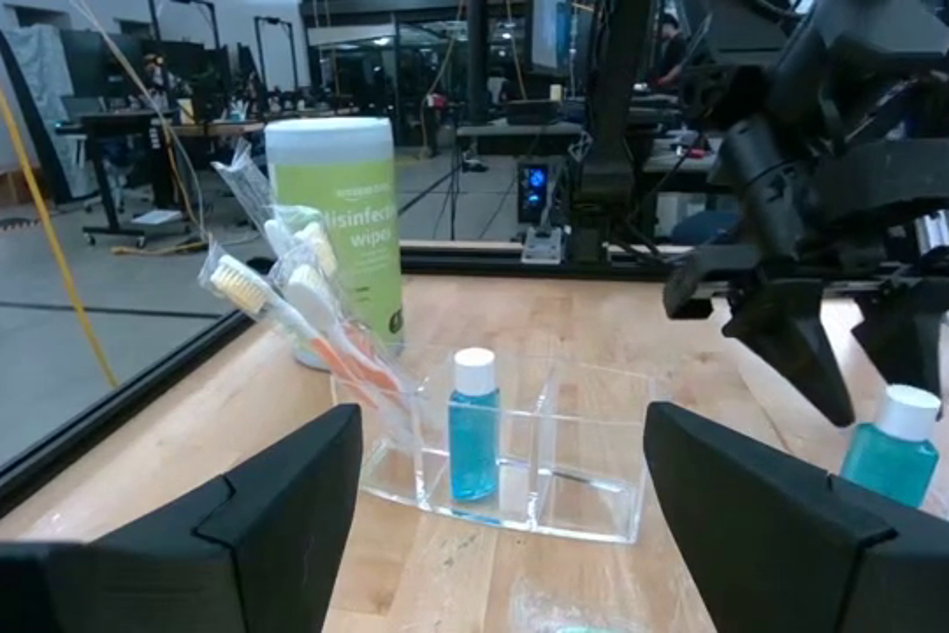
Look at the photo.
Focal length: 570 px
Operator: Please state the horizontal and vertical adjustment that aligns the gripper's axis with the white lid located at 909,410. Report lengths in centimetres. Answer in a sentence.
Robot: The alignment correction needed for the white lid located at 909,410 in the gripper frame is 18.9 cm to the right and 6.3 cm down.
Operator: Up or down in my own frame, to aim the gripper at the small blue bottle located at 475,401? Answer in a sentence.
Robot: In the tool frame, pointing straight at the small blue bottle located at 475,401 requires the gripper to move down.
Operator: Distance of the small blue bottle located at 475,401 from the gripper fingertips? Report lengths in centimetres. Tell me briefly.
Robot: About 20.7 cm from the small blue bottle located at 475,401.
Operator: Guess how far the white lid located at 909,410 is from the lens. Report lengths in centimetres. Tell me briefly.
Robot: About 24.3 cm from the camera.
